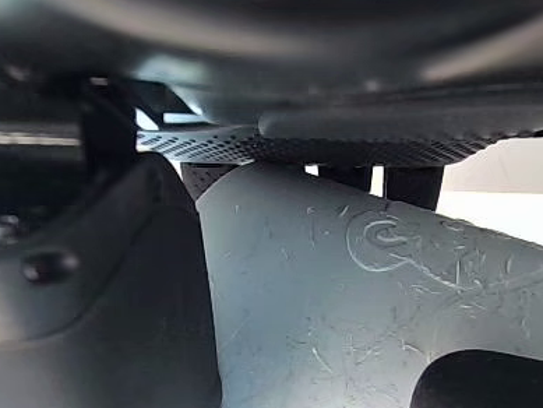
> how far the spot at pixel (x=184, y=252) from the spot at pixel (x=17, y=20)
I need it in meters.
0.034 m
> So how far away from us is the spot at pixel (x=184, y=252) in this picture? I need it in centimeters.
6.4 cm
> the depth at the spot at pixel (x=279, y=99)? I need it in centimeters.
5.5 cm
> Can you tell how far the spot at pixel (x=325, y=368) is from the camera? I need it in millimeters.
84 mm
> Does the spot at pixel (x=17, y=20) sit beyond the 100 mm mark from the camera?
nope
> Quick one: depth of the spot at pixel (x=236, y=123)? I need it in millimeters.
63 mm
